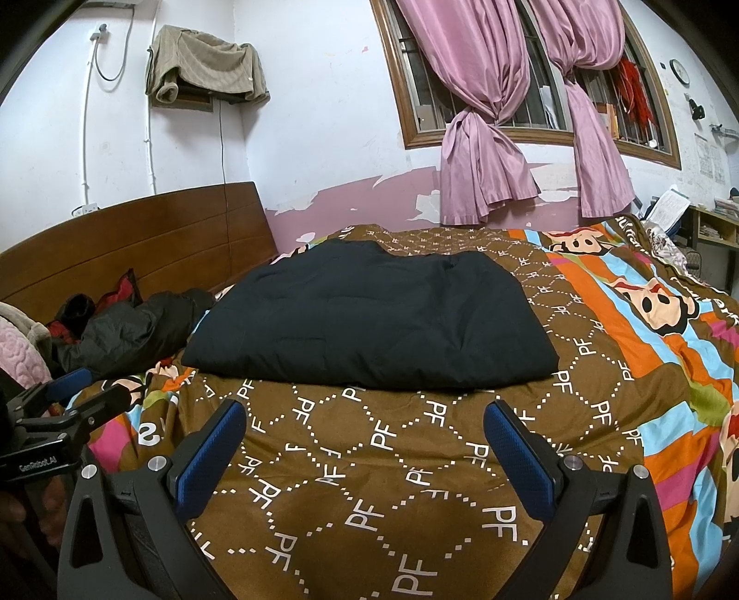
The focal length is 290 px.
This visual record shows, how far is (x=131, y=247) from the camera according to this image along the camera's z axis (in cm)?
71.0

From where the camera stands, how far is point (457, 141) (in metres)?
1.086

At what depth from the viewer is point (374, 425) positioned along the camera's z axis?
313mm

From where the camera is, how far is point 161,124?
31.29 inches

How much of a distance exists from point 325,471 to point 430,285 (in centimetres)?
27.6

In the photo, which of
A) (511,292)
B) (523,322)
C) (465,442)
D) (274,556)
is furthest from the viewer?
(511,292)

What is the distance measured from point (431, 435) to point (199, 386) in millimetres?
351

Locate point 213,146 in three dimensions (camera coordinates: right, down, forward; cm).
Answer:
(-80.3, -92.9, 113.1)

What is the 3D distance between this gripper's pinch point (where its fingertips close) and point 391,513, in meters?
0.135

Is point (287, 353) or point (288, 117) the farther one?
point (288, 117)

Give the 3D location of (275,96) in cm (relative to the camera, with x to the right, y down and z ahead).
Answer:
(-51.8, -131.0, 119.7)

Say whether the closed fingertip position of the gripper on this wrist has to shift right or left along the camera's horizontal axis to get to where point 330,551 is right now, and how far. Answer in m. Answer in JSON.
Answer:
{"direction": "left", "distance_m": 0.027}

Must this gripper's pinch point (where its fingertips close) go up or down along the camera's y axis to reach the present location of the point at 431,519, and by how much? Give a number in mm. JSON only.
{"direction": "down", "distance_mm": 116}

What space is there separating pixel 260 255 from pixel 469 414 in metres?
1.412

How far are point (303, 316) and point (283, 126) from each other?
149.7cm

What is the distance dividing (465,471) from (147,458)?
39.5 centimetres

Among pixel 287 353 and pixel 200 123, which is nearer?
pixel 287 353

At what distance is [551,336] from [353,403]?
28.9cm

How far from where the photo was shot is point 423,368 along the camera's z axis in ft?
1.005

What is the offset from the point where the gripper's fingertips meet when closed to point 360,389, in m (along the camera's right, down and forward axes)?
(-0.008, 0.050, 0.226)

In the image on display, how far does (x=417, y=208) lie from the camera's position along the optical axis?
1341 mm

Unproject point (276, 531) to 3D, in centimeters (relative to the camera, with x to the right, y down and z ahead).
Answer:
(-7.5, 17.8, 18.2)

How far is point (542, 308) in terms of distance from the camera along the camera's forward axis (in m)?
0.410

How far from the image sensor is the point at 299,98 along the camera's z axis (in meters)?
1.186

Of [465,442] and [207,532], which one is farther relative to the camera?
[465,442]

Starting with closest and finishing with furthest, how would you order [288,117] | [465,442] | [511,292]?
[465,442] → [511,292] → [288,117]

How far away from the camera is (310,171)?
138.4 centimetres
